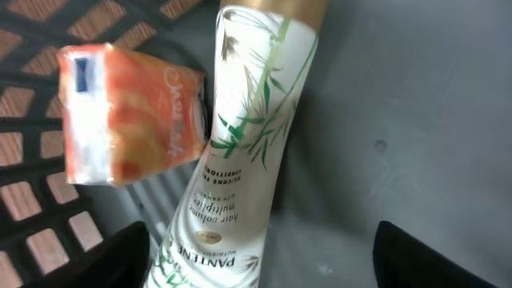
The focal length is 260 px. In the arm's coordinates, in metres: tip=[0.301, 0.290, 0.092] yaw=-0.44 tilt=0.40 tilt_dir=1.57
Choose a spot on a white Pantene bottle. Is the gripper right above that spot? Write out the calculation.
White Pantene bottle: at (252, 136)
Going straight down, the gripper lands at: (270, 199)
Offset right in the picture ≈ -0.007 m
Offset up in the picture ≈ 0.035 m
Picture right, in the arm's axes = (cos(yaw), sin(yaw)) = (cos(-0.44), sin(-0.44)) = (0.905, -0.426)
Picture up, in the arm's axes = (-sin(yaw), cos(yaw)) = (0.426, 0.905)
Move = offset right × picture right + offset up × picture up = -0.007 × (0.905, -0.426) + 0.035 × (0.426, 0.905) = (0.009, 0.035) m
Goal = tip + move = (0.301, 0.290) + (0.009, 0.035) = (0.310, 0.325) m
Distance to move = √(0.009² + 0.035²) = 0.036 m
Lined up (within 0.02 m)? 0.036 ≥ 0.02, so no
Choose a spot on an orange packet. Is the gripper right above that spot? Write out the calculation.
Orange packet: at (129, 116)
Going straight down, the gripper lands at: (270, 199)
Offset right in the picture ≈ -0.049 m
Offset up in the picture ≈ 0.043 m
Picture right, in the arm's axes = (cos(yaw), sin(yaw)) = (cos(-0.44), sin(-0.44)) = (0.905, -0.426)
Picture up, in the arm's axes = (-sin(yaw), cos(yaw)) = (0.426, 0.905)
Move = offset right × picture right + offset up × picture up = -0.049 × (0.905, -0.426) + 0.043 × (0.426, 0.905) = (-0.026, 0.060) m
Goal = tip + move = (0.301, 0.290) + (-0.026, 0.060) = (0.275, 0.350) m
Distance to move = √((-0.026)² + 0.060²) = 0.065 m
Lined up (within 0.02 m)? 0.065 ≥ 0.02, so no
